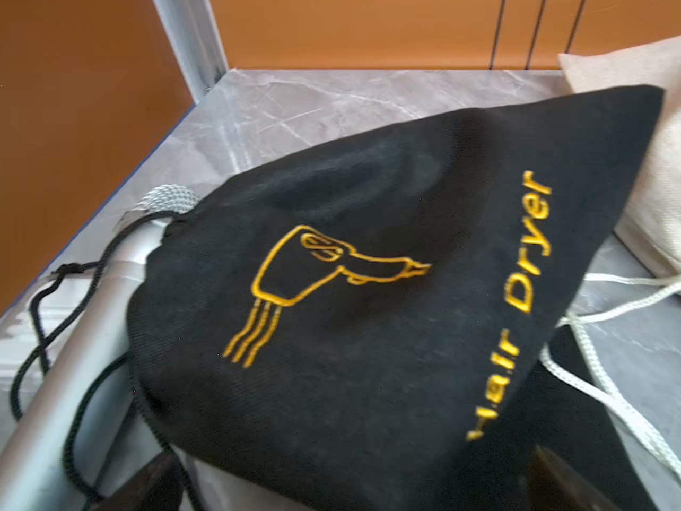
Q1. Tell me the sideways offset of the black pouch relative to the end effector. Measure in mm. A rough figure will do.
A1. right 8 mm

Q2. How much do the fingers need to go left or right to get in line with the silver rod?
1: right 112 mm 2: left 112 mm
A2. 2

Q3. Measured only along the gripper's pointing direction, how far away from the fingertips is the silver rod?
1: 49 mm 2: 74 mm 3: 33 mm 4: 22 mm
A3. 1

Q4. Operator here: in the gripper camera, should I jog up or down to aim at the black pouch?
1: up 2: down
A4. 1

